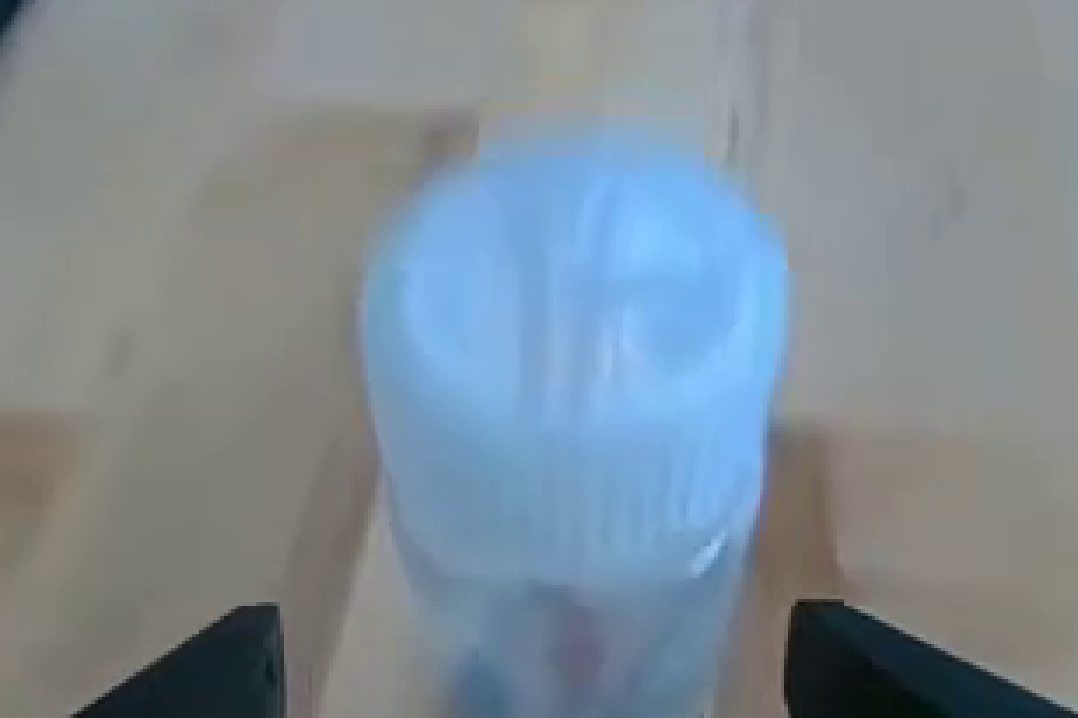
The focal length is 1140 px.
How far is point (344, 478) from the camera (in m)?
0.144
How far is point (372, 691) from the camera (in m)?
0.127
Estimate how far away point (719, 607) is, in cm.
11.2
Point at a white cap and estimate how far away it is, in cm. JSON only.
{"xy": [575, 295], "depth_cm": 8.3}
